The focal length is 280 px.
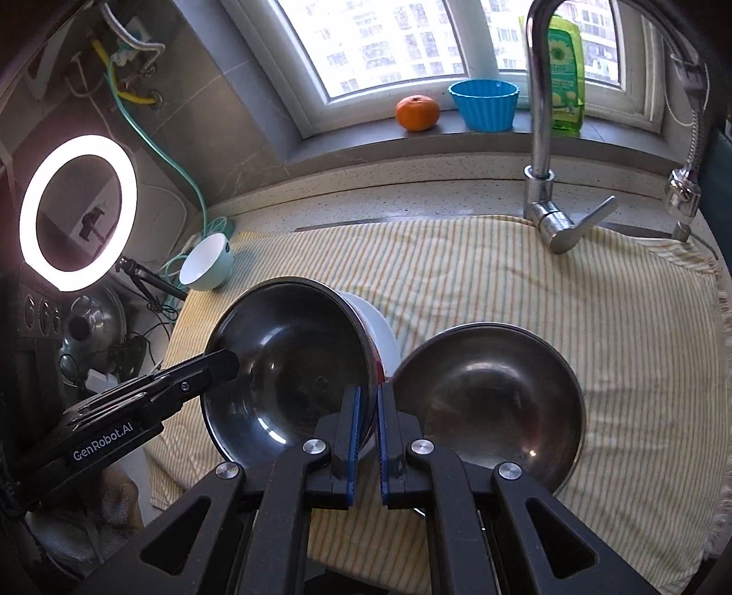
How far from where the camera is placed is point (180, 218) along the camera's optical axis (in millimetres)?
611

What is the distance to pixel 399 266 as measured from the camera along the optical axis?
1.098ft

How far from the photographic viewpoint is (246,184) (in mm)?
556

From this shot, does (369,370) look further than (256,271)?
No

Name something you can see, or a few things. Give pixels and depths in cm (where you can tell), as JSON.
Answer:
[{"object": "ring light", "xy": [78, 211]}, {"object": "striped cloth", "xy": [595, 321], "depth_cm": 21.9}]

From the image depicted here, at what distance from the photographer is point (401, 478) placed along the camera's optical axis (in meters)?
0.070

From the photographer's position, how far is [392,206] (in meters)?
0.446

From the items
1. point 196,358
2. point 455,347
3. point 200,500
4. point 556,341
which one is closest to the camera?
point 200,500

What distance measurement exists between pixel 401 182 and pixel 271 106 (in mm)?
316

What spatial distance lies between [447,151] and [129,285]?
2.445ft

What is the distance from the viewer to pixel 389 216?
0.435 meters

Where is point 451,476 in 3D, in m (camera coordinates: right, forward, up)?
(0.022, 0.064, -0.042)

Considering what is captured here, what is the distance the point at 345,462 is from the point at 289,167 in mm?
569

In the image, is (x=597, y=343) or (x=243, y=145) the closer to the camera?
(x=597, y=343)

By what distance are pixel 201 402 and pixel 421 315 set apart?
221mm

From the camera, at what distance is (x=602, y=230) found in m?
0.246

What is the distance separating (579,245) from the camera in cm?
26.2

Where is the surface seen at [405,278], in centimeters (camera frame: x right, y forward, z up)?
(4.3, 32.1, 4.5)
